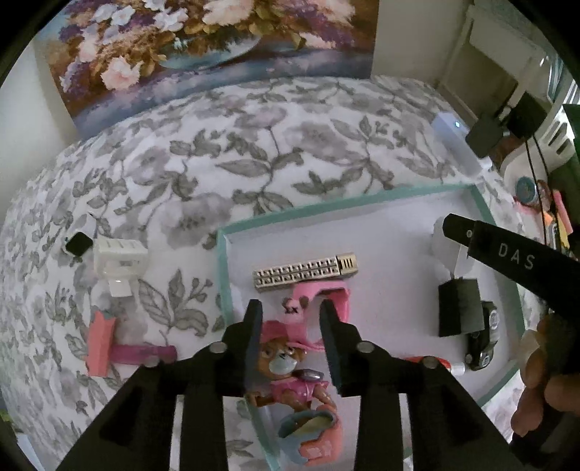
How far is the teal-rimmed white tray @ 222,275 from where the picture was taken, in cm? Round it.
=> Approximately 16 centimeters.
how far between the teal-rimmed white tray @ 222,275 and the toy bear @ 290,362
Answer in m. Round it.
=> That's roughly 0.08 meters.
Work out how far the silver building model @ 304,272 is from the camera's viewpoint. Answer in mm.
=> 163 millimeters, roughly.
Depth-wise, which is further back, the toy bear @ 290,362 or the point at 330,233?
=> The point at 330,233 lies farther out.
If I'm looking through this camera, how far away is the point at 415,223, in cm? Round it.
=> It's roughly 20 centimeters from the lens.
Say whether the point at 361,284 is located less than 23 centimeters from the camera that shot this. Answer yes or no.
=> yes
